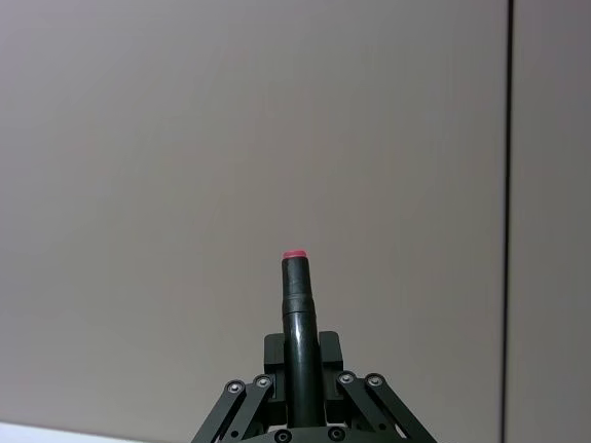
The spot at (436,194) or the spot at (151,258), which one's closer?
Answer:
spot at (436,194)
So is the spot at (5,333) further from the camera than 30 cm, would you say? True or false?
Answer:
true
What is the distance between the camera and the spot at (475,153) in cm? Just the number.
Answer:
29.3
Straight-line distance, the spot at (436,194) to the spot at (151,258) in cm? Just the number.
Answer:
26.4
